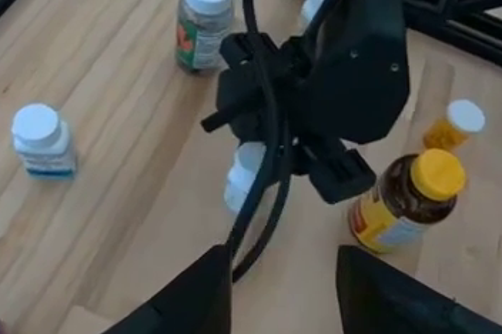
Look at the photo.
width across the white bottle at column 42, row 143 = 1.9 inches.
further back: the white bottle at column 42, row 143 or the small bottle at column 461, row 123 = The small bottle.
